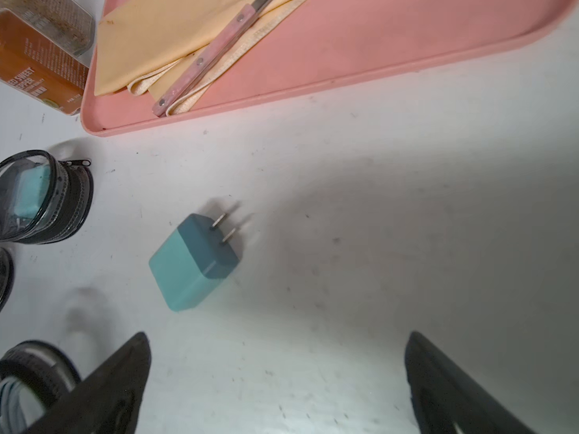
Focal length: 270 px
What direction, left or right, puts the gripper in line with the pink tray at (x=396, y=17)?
Right, as far as I can tell.
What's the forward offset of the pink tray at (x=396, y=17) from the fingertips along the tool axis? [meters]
Around 0.149 m forward.
